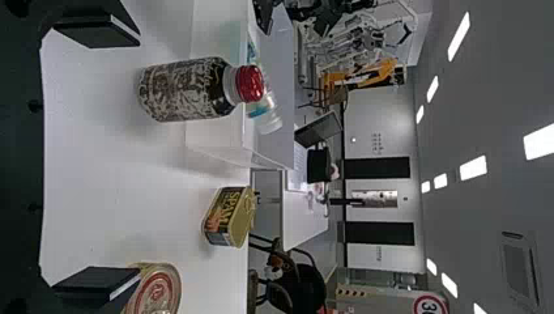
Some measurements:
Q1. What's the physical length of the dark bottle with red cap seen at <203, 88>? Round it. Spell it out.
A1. fourteen centimetres

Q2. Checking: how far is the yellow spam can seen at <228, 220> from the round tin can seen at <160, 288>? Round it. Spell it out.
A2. fourteen centimetres

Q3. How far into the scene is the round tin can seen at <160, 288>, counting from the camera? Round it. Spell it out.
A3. twenty-nine centimetres

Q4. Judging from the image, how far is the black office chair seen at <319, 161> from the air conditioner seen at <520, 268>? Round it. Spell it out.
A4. three hundred thirty-eight centimetres

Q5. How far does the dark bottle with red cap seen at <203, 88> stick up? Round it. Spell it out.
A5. thirteen centimetres

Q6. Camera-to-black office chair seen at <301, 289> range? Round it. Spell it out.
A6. one hundred sixty-four centimetres

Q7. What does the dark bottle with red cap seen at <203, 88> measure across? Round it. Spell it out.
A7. six centimetres

